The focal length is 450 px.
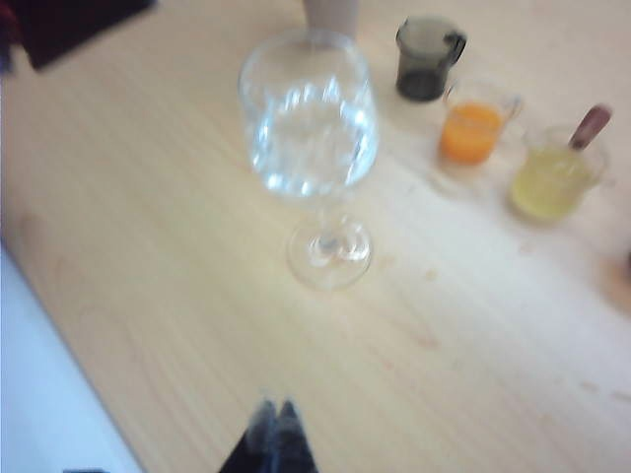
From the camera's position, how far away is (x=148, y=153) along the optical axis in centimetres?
46.2

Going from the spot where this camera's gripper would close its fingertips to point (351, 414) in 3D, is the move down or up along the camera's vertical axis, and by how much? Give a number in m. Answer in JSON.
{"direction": "down", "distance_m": 0.095}

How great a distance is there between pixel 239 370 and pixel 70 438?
134 mm

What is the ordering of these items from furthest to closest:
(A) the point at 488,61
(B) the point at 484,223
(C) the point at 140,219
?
(A) the point at 488,61 > (C) the point at 140,219 > (B) the point at 484,223

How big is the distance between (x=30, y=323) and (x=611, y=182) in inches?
20.70

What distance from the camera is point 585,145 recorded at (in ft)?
1.248

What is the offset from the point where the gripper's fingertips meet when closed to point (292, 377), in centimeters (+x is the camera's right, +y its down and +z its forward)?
(-1.3, 7.3, 25.0)

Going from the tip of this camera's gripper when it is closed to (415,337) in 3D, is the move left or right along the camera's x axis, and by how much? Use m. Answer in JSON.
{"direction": "right", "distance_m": 0.083}

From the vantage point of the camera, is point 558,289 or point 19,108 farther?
point 19,108

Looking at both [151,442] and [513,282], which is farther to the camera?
[513,282]

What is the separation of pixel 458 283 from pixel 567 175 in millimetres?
133

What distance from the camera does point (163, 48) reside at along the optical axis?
0.536m

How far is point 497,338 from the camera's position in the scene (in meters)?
0.348

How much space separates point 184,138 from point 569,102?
394mm

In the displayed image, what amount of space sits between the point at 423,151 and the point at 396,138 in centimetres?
3.0

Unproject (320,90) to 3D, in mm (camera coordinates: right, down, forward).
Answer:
(0, -83, 257)

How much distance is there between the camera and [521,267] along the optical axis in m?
0.374

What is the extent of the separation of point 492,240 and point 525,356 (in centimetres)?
9.9

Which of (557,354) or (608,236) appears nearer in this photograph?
(557,354)

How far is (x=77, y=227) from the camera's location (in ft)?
1.398

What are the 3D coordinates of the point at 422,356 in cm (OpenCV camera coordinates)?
(7.8, 9.4, 34.6)

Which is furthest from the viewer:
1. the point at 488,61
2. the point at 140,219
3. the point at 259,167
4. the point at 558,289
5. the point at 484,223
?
the point at 488,61

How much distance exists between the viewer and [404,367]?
13.52 inches

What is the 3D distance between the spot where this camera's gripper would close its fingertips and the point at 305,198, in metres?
0.168

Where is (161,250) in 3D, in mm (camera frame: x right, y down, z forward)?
(-145, 14, 408)

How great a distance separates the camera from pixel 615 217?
390 millimetres

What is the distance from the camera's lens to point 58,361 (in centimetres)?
36.7
